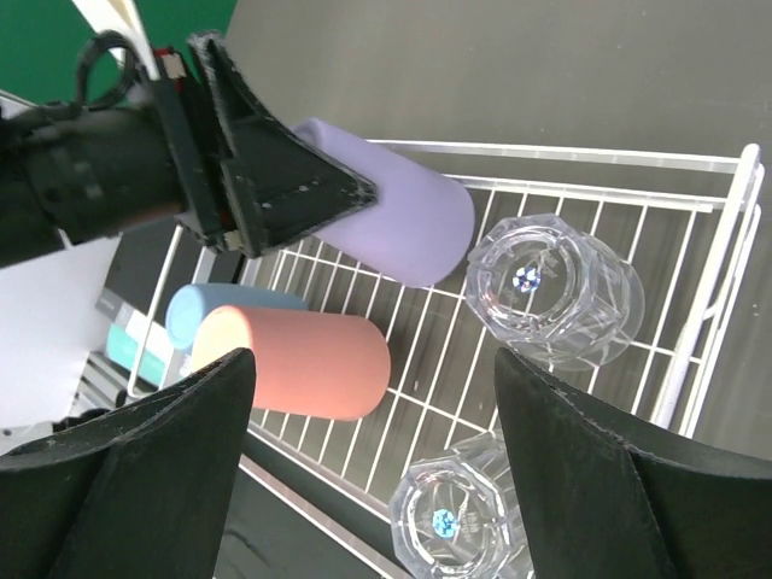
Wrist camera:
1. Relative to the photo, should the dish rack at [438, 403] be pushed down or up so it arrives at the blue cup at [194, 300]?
Up.
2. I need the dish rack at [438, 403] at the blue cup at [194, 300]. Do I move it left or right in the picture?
Left.
